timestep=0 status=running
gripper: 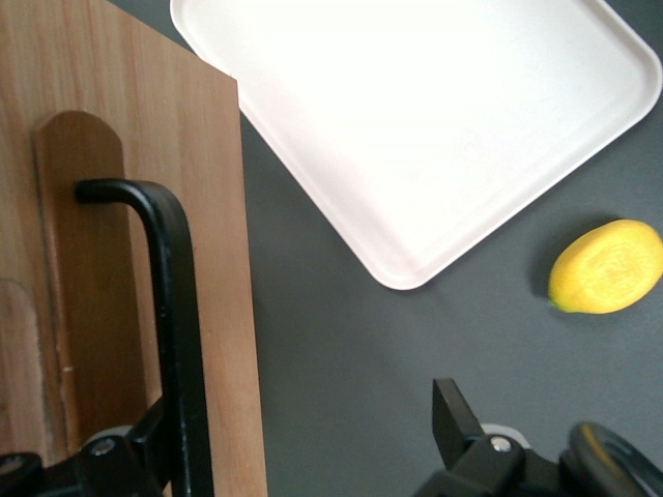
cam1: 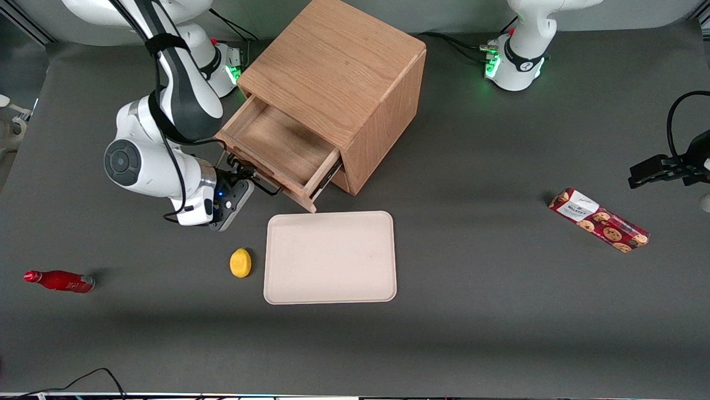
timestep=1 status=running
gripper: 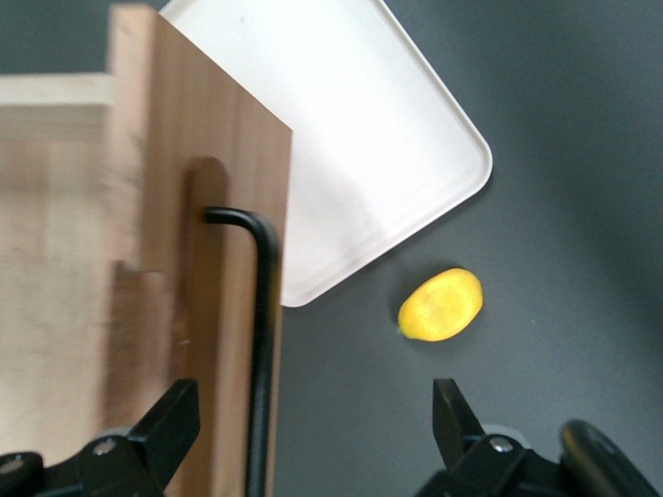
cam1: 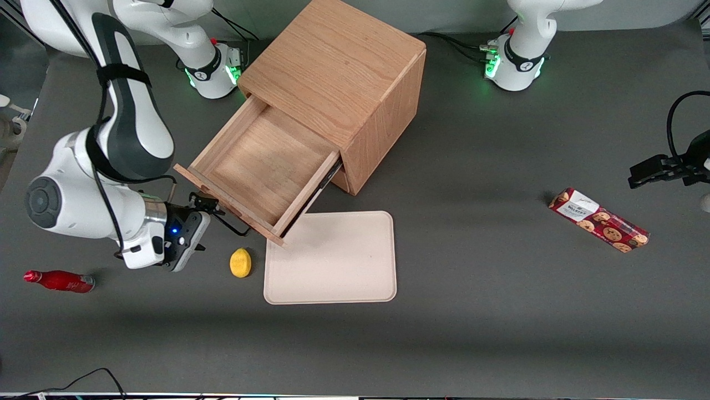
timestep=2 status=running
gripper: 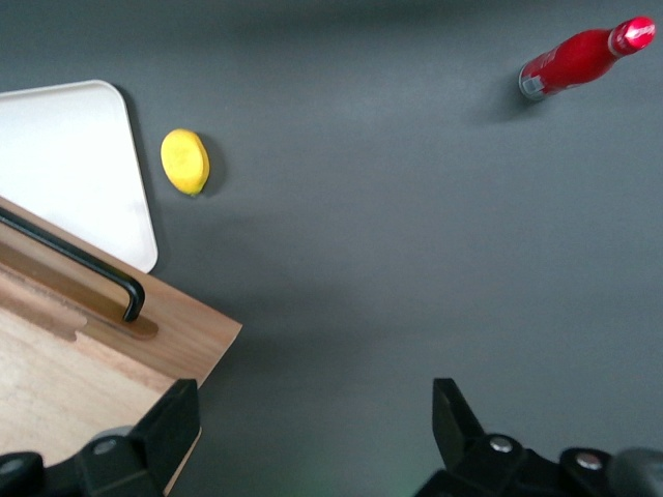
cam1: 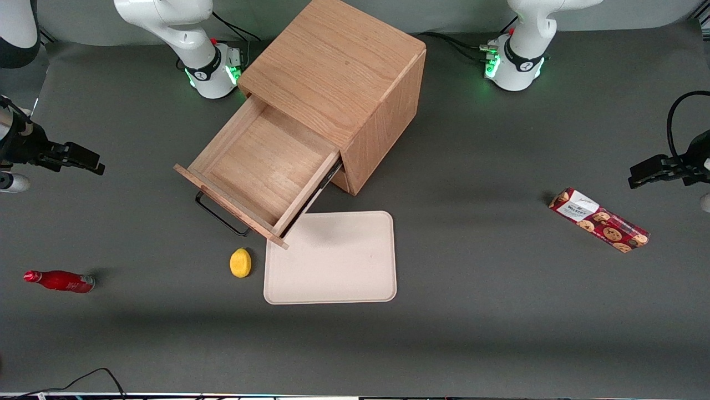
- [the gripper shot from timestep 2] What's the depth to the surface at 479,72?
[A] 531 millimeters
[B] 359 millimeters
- [A] 531 millimeters
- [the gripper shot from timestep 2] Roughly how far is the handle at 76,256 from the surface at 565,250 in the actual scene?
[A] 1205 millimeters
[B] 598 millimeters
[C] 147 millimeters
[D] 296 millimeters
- [B] 598 millimeters
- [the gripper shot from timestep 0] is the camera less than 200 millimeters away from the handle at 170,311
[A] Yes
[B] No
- [A] Yes
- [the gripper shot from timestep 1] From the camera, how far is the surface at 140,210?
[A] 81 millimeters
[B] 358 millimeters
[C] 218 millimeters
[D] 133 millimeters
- [D] 133 millimeters
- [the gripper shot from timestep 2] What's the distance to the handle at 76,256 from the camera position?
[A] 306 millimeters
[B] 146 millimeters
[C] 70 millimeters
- [A] 306 millimeters
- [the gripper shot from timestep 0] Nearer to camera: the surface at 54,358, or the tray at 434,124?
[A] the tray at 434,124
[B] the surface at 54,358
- [B] the surface at 54,358
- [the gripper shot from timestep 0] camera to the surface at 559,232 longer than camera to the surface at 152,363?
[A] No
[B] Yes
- [B] Yes
